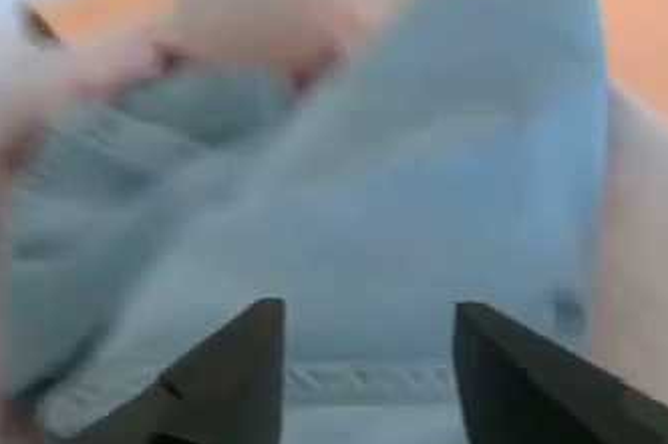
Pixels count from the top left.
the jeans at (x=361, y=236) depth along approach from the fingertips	0.160 m.
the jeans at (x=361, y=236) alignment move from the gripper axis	0.013 m right and 0.049 m down.
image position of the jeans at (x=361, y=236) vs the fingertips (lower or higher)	Higher.
